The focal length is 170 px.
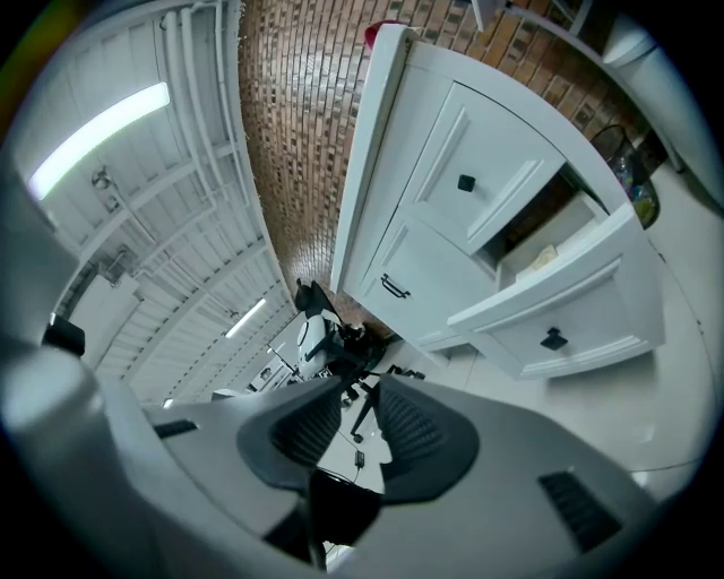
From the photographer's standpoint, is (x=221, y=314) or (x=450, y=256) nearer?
(x=450, y=256)

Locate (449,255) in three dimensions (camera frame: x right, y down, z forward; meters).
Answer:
(0.224, -0.084, 0.409)

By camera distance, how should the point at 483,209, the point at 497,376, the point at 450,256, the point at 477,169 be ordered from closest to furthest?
1. the point at 477,169
2. the point at 483,209
3. the point at 450,256
4. the point at 497,376

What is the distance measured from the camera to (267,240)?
2383 millimetres

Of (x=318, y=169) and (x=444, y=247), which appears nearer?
(x=444, y=247)

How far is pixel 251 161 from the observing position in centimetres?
132.0

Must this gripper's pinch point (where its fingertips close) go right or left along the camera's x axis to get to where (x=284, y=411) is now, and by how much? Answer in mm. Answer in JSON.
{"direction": "left", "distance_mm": 27}

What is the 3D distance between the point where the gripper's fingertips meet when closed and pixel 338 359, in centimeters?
95.7

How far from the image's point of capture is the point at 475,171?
0.245 metres

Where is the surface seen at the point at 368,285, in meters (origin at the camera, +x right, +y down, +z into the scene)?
(0.026, -0.009, 0.755)

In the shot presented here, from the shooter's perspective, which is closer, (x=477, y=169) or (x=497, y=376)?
(x=477, y=169)

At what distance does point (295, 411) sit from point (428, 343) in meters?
0.830

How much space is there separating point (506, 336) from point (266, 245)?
122.16 inches

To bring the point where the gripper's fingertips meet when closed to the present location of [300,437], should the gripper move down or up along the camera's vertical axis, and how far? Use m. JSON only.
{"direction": "down", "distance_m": 0.022}

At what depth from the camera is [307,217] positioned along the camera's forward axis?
4.778 ft

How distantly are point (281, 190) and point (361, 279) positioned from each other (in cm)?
132.4

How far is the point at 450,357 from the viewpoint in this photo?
0.860 metres

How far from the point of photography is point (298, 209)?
4.777ft

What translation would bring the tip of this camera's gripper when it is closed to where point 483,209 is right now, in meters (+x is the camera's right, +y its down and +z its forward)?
(0.250, -0.209, 0.179)

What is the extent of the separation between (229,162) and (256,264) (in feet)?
5.972

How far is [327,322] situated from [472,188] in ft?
3.432

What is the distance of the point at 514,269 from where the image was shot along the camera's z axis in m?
0.317

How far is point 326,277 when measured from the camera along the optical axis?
2050 mm

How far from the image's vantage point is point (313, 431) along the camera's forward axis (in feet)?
0.248

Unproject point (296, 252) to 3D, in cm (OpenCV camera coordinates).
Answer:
(-83.1, -44.2, 207.9)

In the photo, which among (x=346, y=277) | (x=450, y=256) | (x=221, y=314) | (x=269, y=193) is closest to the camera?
(x=450, y=256)

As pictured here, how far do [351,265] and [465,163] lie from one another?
549 mm
